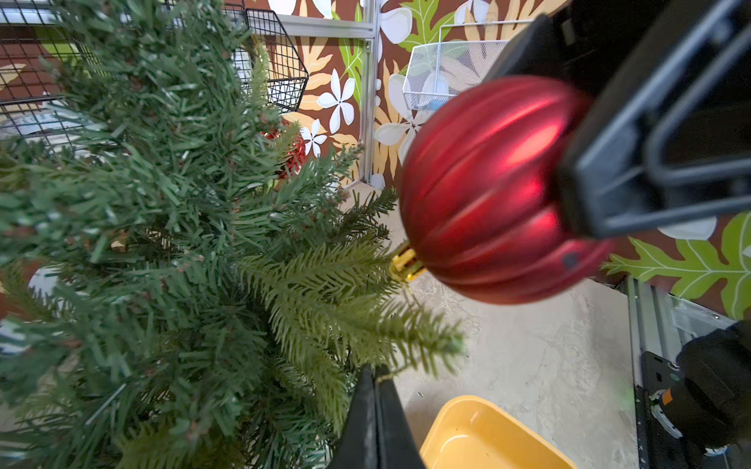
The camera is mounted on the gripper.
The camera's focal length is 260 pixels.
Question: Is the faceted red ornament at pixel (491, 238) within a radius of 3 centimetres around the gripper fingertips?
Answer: No.

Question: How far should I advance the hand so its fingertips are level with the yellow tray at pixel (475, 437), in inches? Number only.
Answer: 4.6

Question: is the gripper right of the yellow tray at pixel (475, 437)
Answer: No.

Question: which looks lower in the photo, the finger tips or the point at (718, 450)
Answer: The point at (718, 450).

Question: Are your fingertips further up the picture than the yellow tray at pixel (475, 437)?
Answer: Yes.

